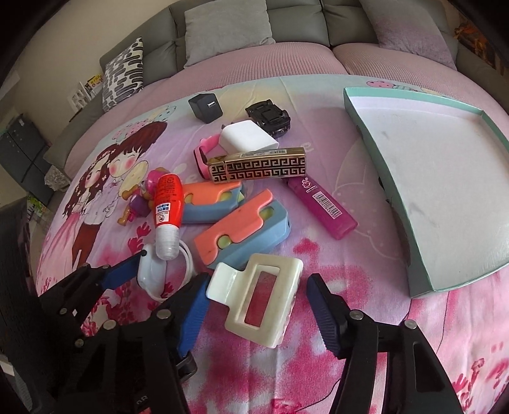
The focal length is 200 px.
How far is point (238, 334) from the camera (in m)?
0.096
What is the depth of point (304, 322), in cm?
11.2
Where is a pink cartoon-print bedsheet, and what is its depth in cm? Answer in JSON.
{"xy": [241, 375], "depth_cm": 10.2}
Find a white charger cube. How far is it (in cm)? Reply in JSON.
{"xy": [244, 135], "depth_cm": 16.7}
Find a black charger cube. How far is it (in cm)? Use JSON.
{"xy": [205, 107], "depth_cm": 24.0}
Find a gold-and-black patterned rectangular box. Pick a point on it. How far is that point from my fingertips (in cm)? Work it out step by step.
Where the fingertips would meet: at (259, 278), depth: about 12.9 cm
Gold-and-black patterned rectangular box: at (282, 163), depth: about 14.7 cm
Forward = object depth - fingertip depth = 14.7 - 12.9 = 1.8 cm
Right of the fingertips: about 1.8 cm
Down from the fingertips: about -8.5 cm
Total distance = sqrt(forward^2 + right^2 + down^2) = sqrt(1.8^2 + 1.8^2 + (-8.5)^2) = 8.9 cm
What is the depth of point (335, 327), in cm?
7.0
